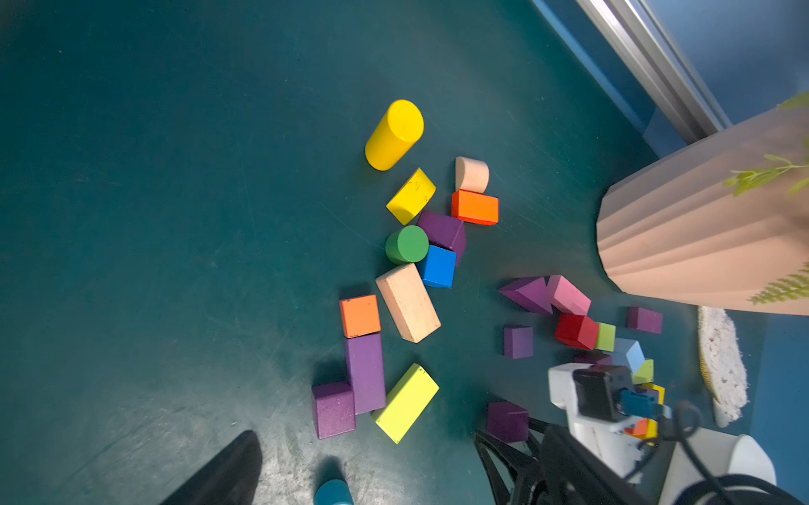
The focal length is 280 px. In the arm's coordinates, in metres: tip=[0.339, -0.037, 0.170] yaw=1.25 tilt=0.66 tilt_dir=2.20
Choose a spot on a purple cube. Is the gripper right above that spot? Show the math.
Purple cube: pixel (333, 397)
Going straight down, the gripper lands at: (321, 349)
Error right in the picture ≈ 0.004 m
Error up in the picture ≈ -0.029 m
Picture right, in the arm's axes = (cos(yaw), sin(yaw)) = (cos(1.25), sin(1.25)) = (0.315, 0.949)
Picture up, in the arm's axes = (-sin(yaw), cos(yaw)) = (-0.949, 0.315)
Move = error right · picture right + error up · picture up = 0.004 · (0.315, 0.949) + (-0.029) · (-0.949, 0.315) = (0.029, -0.005) m
New position = tip + move = (0.339, -0.037) + (0.029, -0.005) = (0.368, -0.042) m
Length of the move = √(0.029² + (-0.005)²) = 0.029 m
Lined up (within 0.02 m)? 0.029 ≥ 0.02, so no
